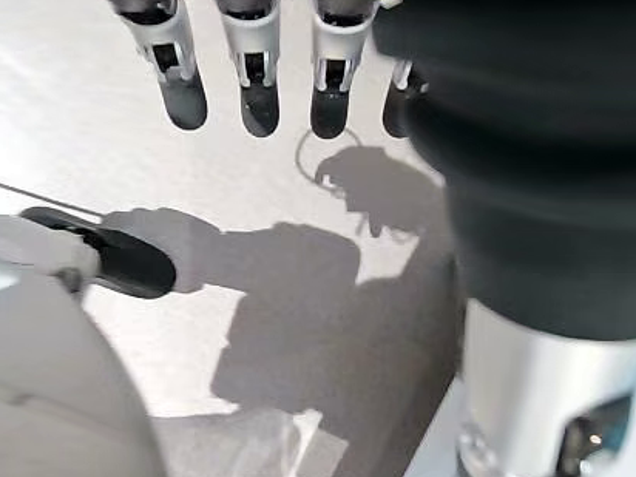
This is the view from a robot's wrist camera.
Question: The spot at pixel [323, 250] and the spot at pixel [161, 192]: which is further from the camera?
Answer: spot at pixel [323, 250]

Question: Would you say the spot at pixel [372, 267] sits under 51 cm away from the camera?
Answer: No

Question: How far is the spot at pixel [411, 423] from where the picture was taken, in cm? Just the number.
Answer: 82.4

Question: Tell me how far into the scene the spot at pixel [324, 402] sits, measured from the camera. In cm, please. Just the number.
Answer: 76.8

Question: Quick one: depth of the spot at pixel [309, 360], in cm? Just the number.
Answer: 75.3

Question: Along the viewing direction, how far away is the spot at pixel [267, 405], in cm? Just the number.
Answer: 73.4

